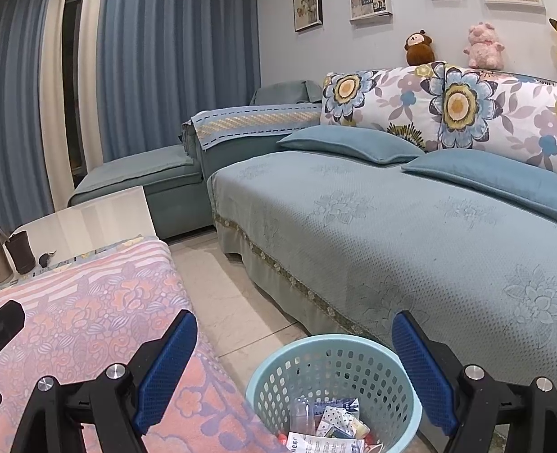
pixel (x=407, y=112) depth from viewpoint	90.6 centimeters
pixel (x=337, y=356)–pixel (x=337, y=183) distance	44.3 centimeters
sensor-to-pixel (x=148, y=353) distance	8.0 centimeters
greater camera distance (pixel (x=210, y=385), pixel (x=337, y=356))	pixel (x=337, y=356)
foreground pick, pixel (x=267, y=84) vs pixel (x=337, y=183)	pixel (x=337, y=183)
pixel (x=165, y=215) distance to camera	135.6 centimeters
